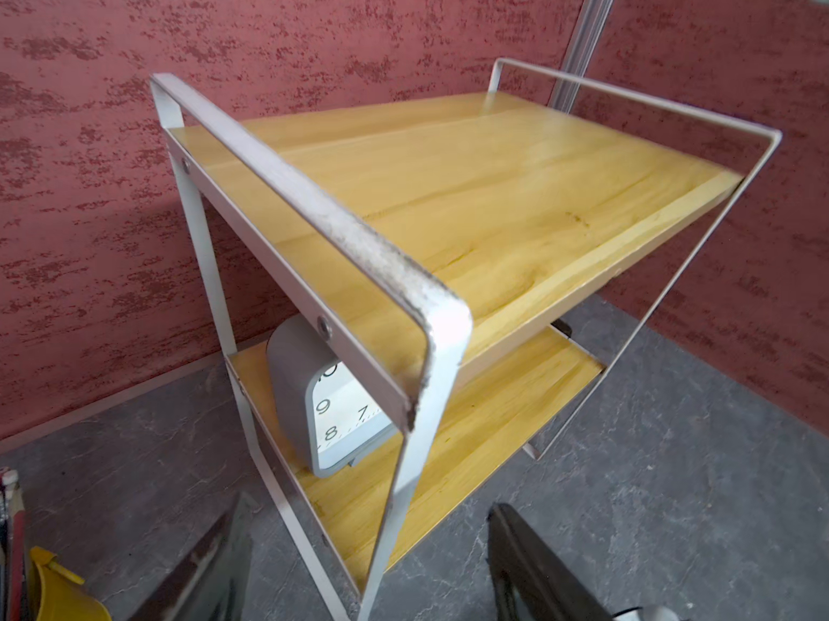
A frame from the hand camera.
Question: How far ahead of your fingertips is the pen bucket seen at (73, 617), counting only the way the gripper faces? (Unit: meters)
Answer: 0.075m

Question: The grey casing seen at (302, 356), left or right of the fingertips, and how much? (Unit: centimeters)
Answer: 3.5cm left

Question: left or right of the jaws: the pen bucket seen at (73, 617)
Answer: left

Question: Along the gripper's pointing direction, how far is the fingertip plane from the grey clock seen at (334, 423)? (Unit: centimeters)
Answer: 11.8cm

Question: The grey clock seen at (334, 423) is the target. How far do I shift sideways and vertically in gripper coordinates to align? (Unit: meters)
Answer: 0.022m left, 0.074m down

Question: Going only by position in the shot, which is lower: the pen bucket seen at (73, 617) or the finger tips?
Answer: the pen bucket seen at (73, 617)

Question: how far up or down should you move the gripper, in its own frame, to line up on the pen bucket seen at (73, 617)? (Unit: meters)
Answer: 0.202m down

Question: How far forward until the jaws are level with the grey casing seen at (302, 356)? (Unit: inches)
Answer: 4.0in

